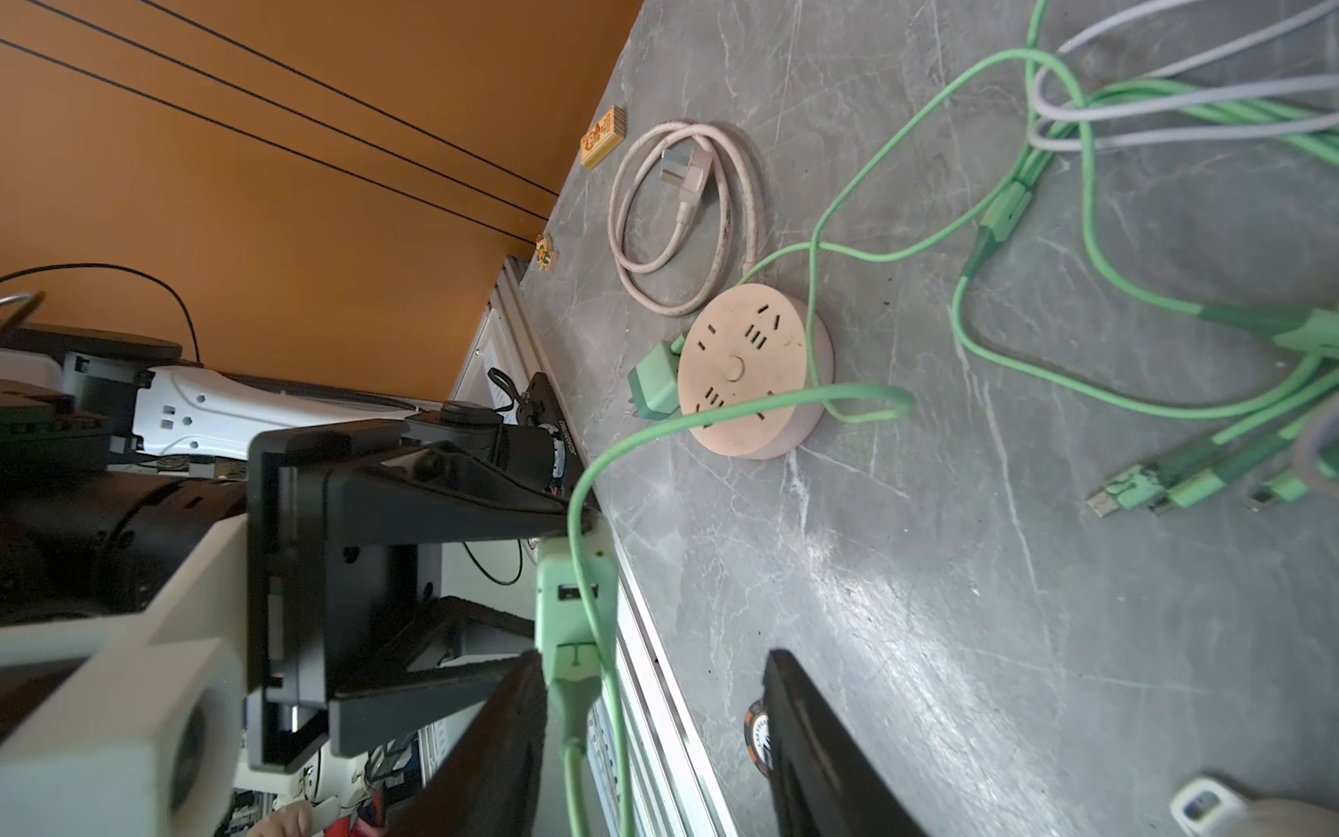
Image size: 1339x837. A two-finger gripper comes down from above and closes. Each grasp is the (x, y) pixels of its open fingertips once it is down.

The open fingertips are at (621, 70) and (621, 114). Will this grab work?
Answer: No

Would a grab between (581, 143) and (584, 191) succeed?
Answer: No

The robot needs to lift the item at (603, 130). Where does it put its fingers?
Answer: [[601, 179], [612, 103]]

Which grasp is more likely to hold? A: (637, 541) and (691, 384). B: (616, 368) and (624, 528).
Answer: A

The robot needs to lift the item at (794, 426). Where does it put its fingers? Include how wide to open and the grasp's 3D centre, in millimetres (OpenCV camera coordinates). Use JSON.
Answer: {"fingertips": [[624, 395], [637, 581]], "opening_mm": 70, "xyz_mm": [-10, 28, 189]}

